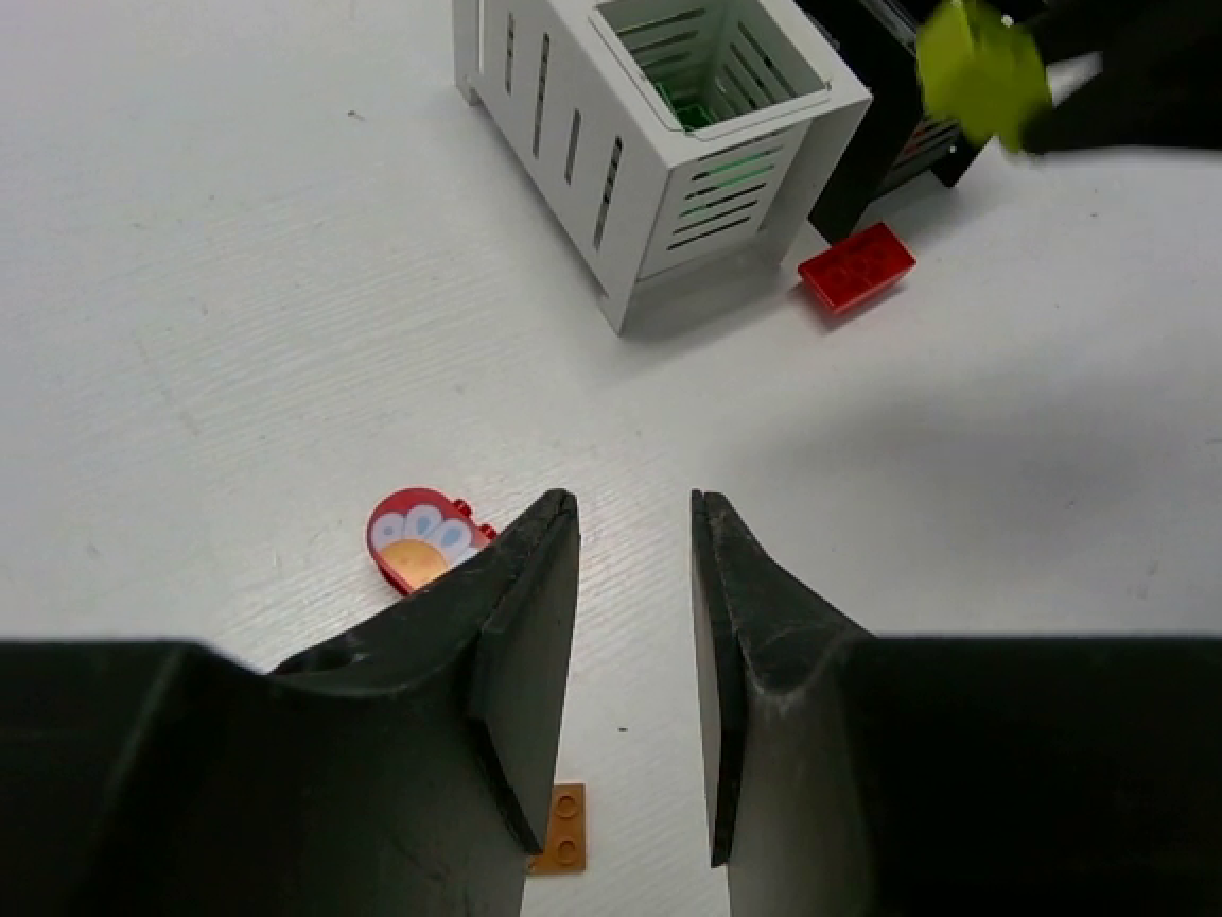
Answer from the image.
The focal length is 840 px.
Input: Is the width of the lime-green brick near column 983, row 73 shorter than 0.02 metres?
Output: No
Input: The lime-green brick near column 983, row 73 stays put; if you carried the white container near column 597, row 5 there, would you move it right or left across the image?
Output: Right
